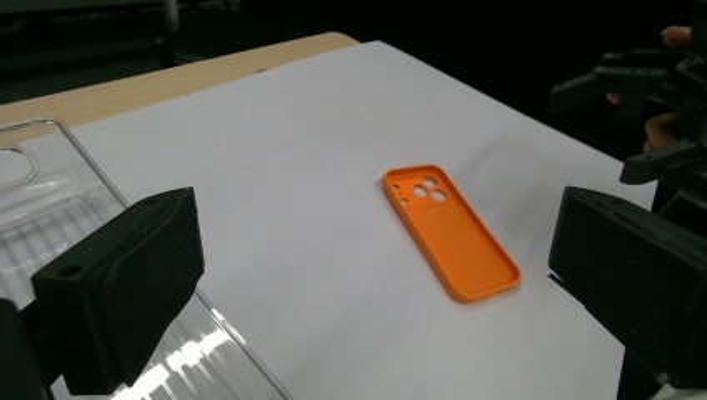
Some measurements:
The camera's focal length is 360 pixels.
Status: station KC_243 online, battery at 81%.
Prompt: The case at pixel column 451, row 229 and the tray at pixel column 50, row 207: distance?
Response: Approx. 0.338 metres.

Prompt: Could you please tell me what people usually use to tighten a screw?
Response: A screwdriver

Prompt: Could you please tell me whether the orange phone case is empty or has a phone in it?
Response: Empty

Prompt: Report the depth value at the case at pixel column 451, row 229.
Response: Approx. 0.354 metres.

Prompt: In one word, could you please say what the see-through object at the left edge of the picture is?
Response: Tray

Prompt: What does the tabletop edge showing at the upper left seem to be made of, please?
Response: It seems to be made of light-coloured wood.

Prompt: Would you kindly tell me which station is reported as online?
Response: KC_243

